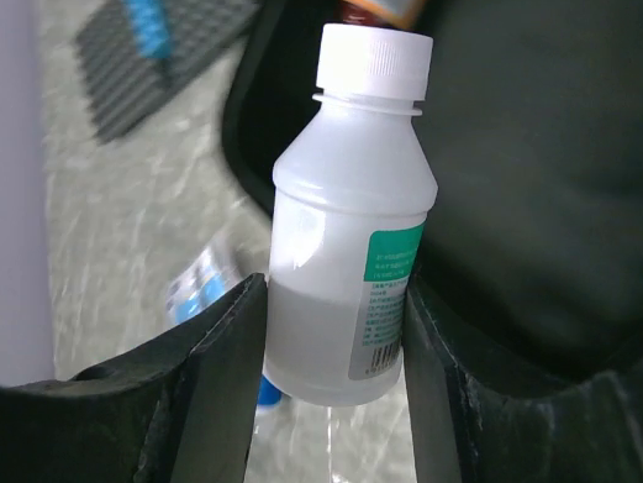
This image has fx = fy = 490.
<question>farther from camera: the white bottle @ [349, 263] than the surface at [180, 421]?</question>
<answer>Yes.</answer>
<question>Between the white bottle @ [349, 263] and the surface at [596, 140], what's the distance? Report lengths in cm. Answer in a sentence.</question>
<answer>The distance from the white bottle @ [349, 263] to the surface at [596, 140] is 18.4 cm.</answer>
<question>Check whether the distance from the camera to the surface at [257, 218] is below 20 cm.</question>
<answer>No.</answer>
